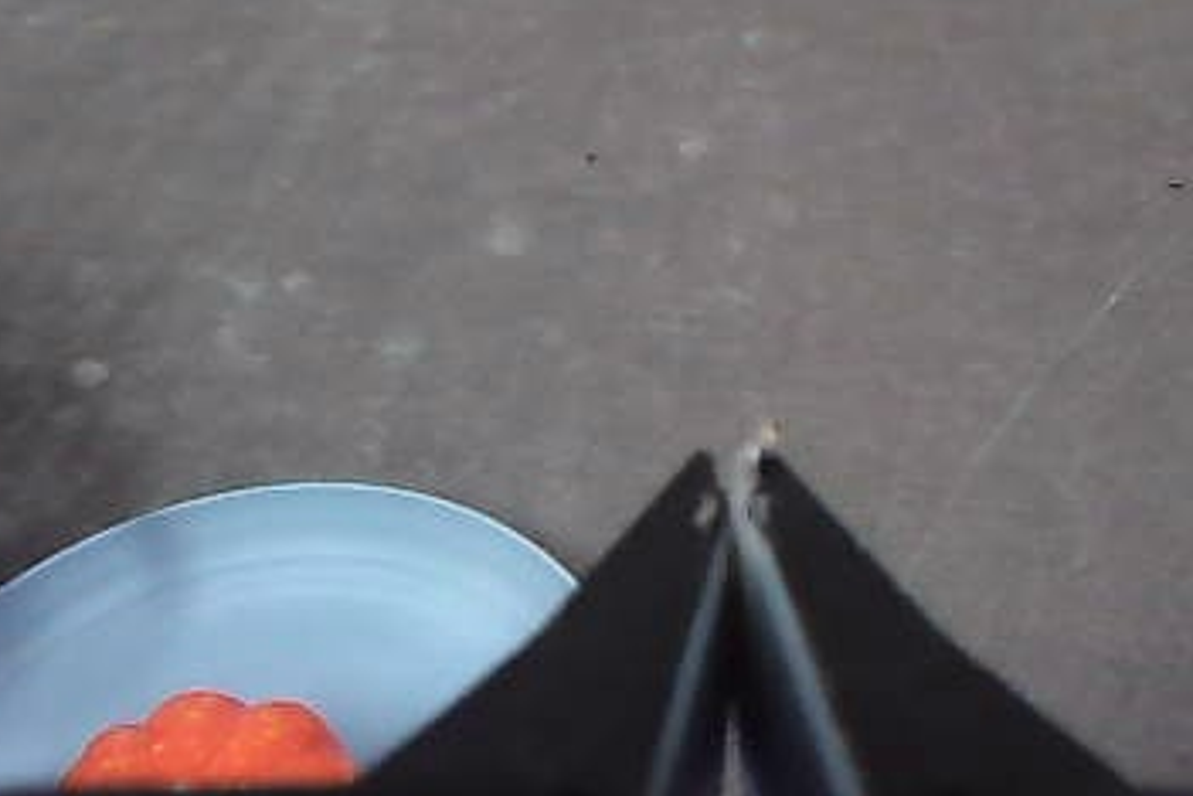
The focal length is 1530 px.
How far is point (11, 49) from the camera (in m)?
0.65
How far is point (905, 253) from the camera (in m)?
0.55
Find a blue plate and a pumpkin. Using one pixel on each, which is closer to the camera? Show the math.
Blue plate: pixel (270, 614), depth ~ 42.3 cm
Pumpkin: pixel (205, 743), depth ~ 33.3 cm
Comparison: 33.3 < 42.3
Closer: pumpkin
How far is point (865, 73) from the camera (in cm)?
63.7
